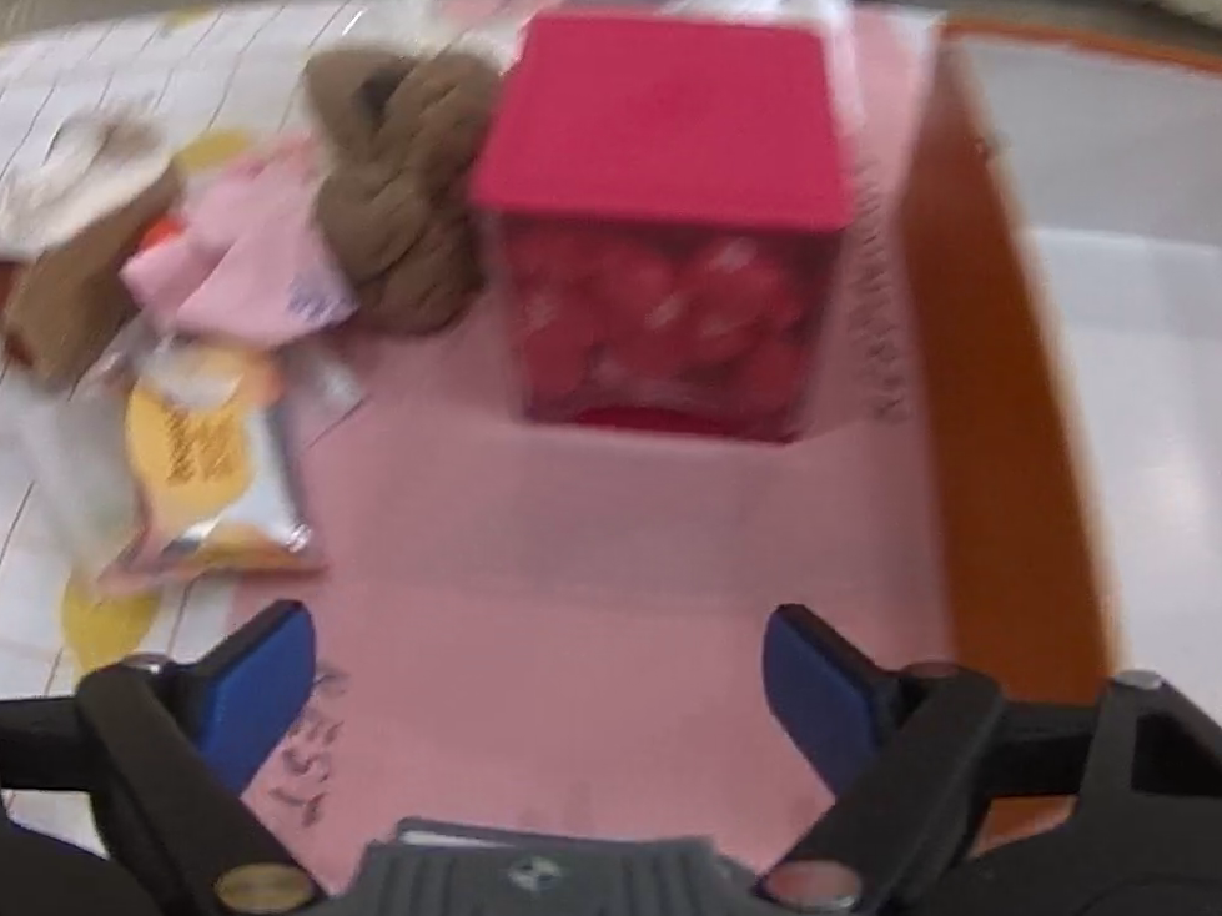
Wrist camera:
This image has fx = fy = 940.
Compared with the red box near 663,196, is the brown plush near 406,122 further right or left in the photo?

Left.

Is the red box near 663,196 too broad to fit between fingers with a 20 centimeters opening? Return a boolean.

False

